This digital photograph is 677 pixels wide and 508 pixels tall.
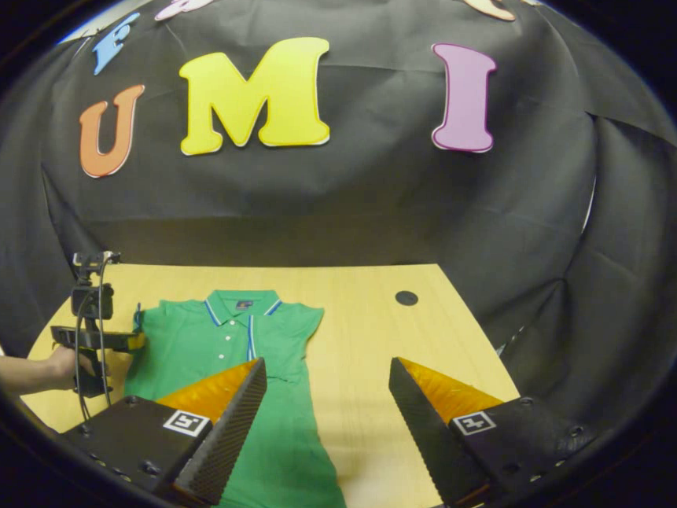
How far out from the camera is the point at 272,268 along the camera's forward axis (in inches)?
26.46

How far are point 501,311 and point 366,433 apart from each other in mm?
604

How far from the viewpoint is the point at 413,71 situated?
14.27 inches

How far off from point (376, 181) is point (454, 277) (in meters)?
0.40

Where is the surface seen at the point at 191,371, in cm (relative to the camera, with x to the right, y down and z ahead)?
(-24.8, 22.9, 33.1)

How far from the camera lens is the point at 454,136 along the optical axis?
17.31 inches

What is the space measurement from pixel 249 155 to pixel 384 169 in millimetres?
292

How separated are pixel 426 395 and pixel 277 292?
516 mm

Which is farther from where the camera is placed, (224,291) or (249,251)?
(249,251)

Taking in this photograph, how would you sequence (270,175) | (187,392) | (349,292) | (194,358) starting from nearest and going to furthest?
(187,392) → (194,358) → (270,175) → (349,292)

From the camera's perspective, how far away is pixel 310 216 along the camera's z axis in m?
0.57

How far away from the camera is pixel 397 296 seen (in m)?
0.58

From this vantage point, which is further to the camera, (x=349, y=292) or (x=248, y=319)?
(x=349, y=292)

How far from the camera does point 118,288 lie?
0.51m

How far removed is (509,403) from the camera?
0.212ft

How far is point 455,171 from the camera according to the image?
1.653 ft

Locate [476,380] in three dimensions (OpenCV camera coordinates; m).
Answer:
(0.246, 0.251, 0.344)

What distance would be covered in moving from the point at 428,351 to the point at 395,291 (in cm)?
20.7

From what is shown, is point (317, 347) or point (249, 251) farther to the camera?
point (249, 251)

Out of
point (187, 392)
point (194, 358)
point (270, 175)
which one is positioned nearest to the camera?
point (187, 392)

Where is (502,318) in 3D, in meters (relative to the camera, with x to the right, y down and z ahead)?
(0.530, 0.232, 0.661)

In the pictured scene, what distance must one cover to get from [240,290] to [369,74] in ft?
2.05

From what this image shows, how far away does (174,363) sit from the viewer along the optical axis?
0.34 m
